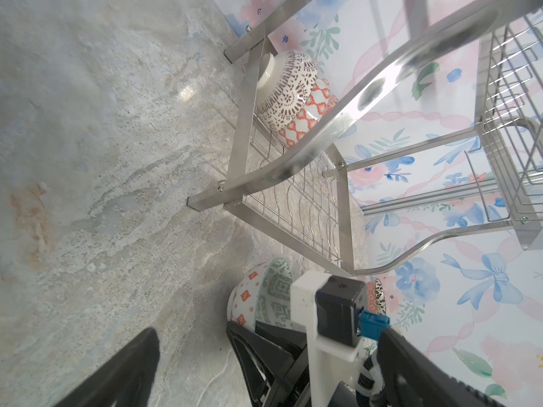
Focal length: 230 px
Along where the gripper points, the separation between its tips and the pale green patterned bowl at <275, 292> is 168 millimetres.
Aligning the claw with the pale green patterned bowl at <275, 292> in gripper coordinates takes 8 millimetres right and 148 millimetres down.
